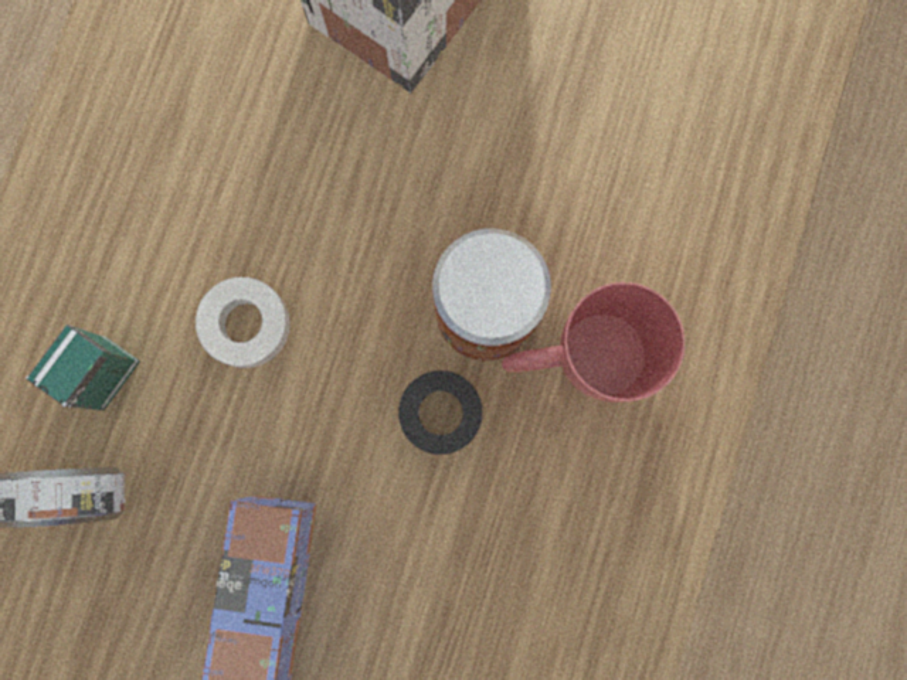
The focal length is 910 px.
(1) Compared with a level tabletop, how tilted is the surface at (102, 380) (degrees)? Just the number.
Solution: 90
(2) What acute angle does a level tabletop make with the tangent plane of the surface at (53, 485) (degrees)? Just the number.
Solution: 20
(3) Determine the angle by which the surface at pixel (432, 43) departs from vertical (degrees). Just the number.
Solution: 0
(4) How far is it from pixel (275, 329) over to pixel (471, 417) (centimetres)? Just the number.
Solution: 15.4
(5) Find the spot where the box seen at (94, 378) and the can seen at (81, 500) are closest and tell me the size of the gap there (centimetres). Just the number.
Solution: 4.1
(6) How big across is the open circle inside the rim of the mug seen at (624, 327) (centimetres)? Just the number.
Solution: 7.5
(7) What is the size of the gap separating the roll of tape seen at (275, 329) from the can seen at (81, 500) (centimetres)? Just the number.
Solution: 9.9
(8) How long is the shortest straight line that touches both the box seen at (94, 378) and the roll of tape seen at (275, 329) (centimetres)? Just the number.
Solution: 5.0
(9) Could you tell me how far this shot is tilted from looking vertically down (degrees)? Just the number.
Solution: 7
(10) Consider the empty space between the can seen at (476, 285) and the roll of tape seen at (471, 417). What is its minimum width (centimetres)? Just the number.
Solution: 1.5
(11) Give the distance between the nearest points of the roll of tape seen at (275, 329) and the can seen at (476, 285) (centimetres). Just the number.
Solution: 10.8
